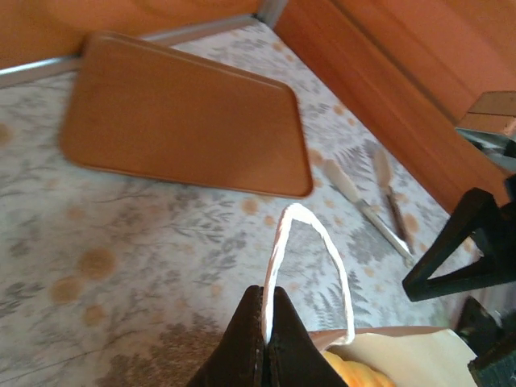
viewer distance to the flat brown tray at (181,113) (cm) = 50.4
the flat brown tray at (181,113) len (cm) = 38.6
